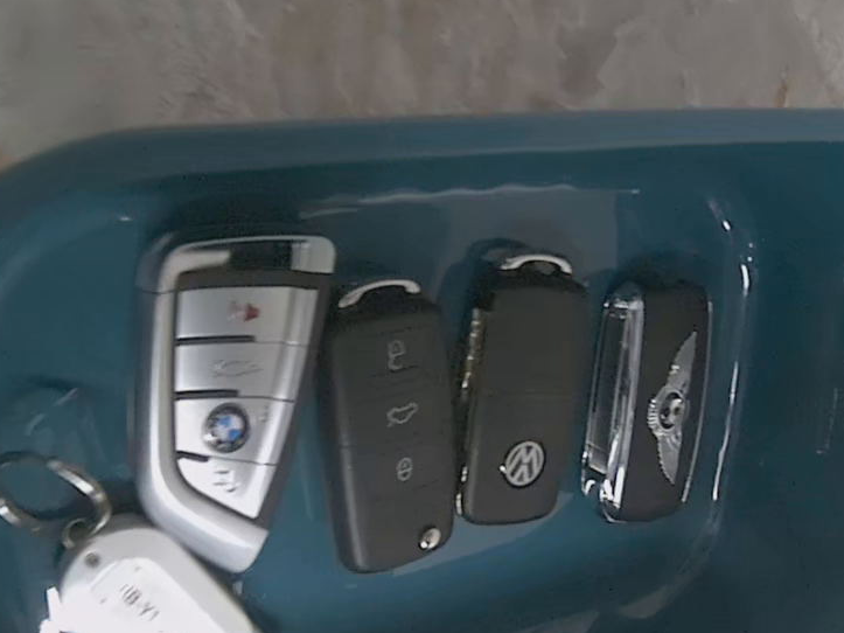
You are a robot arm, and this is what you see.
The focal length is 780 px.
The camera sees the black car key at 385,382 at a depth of 18.0 centimetres.
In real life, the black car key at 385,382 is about 6.6 centimetres long.
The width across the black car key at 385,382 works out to 3.0 centimetres.
